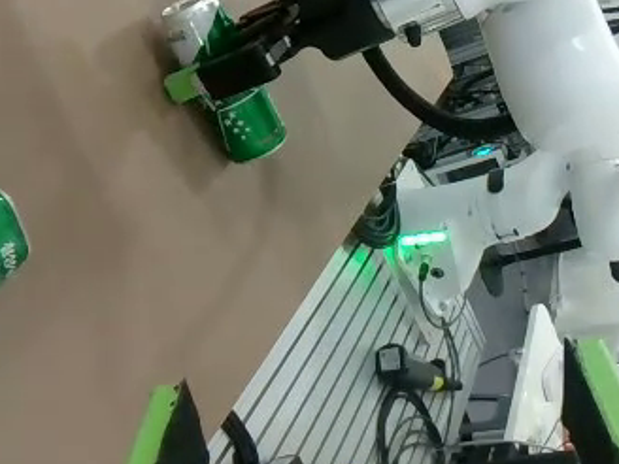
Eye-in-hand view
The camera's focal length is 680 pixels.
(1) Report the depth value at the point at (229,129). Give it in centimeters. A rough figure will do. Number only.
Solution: 54
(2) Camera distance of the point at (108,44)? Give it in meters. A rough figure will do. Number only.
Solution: 0.47
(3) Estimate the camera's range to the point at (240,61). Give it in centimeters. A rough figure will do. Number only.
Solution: 45
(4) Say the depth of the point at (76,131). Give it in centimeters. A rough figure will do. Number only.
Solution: 43
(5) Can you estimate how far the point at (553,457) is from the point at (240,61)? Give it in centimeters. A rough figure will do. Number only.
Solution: 53
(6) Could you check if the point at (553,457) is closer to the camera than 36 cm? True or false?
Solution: False
